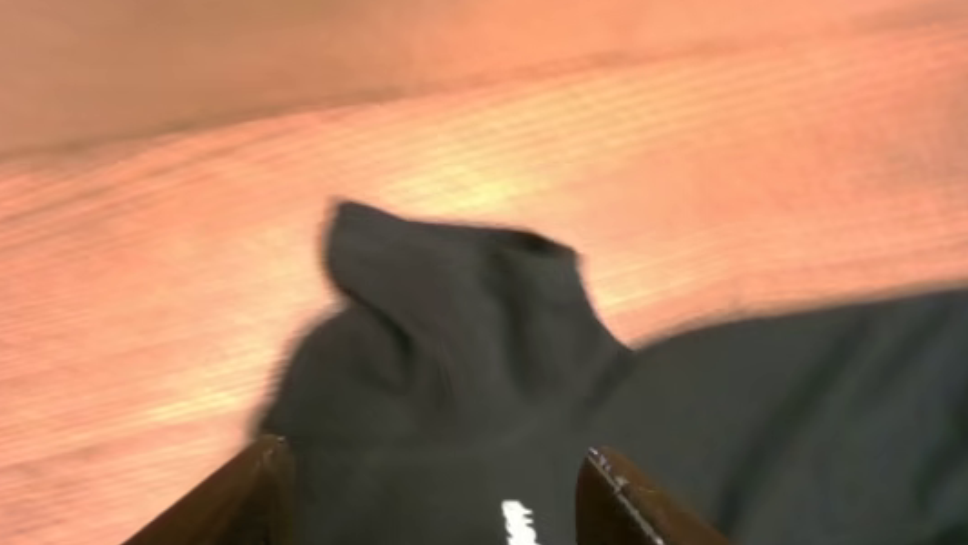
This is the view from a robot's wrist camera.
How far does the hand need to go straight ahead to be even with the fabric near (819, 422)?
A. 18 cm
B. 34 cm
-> A. 18 cm
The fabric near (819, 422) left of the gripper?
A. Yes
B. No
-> B. No
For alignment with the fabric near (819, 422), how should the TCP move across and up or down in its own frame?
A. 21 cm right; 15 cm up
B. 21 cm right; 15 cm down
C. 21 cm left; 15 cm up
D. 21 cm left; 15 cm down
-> B. 21 cm right; 15 cm down
